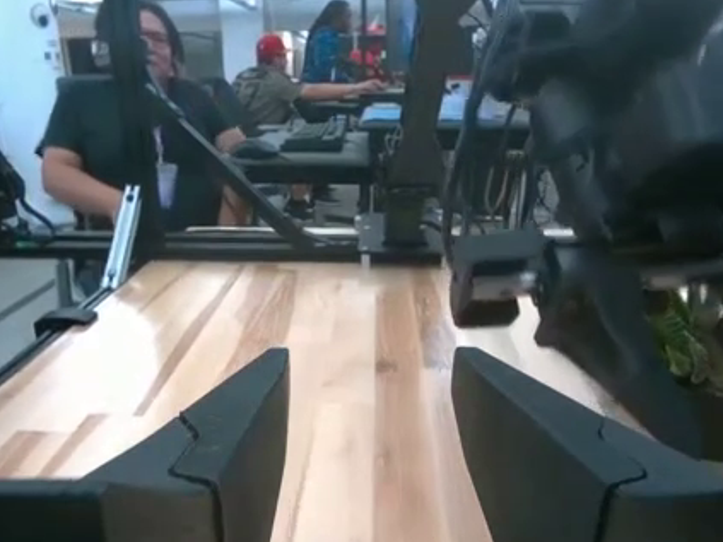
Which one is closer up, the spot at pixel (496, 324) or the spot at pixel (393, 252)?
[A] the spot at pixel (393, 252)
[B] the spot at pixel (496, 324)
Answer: [B] the spot at pixel (496, 324)
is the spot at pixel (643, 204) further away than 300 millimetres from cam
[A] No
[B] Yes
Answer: [A] No
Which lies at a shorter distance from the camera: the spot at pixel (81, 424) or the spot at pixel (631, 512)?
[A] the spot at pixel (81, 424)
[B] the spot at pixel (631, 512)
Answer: [B] the spot at pixel (631, 512)
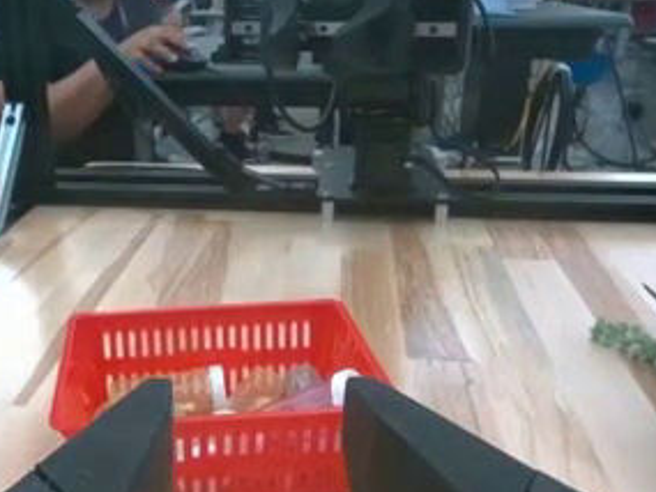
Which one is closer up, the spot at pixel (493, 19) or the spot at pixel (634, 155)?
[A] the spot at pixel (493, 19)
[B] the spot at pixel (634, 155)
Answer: [A] the spot at pixel (493, 19)
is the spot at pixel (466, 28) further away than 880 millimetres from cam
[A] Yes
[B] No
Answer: [B] No
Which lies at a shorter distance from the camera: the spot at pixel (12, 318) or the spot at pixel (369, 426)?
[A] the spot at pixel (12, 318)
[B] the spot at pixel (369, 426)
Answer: [B] the spot at pixel (369, 426)
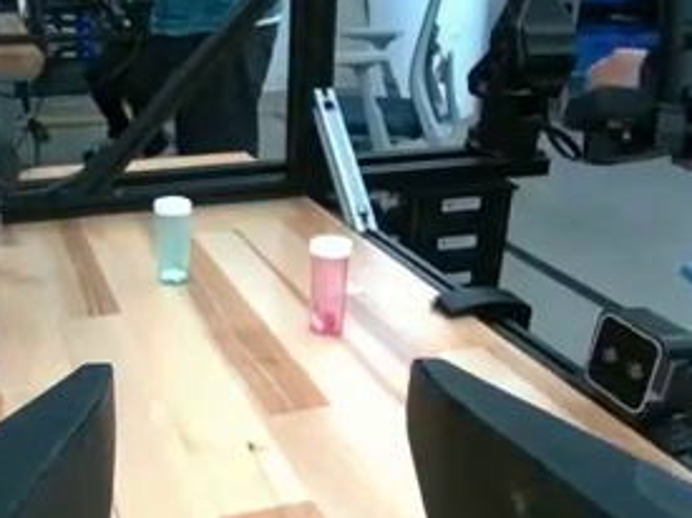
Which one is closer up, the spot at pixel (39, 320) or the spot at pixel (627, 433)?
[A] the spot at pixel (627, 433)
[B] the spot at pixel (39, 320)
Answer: [A] the spot at pixel (627, 433)
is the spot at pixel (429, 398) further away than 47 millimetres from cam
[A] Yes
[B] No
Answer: [A] Yes
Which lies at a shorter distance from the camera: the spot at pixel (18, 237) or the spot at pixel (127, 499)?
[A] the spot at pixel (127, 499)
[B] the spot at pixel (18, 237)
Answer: [A] the spot at pixel (127, 499)
